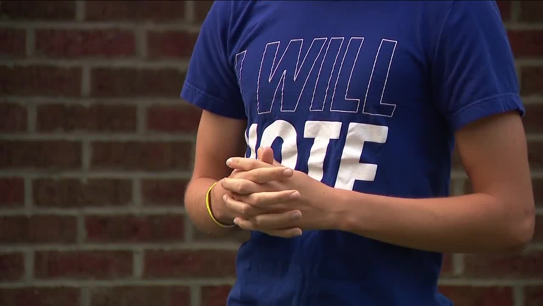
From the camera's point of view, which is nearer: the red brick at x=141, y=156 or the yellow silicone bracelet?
yellow silicone bracelet
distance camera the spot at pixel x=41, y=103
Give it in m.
1.92
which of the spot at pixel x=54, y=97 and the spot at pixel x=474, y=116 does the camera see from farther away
spot at pixel x=54, y=97
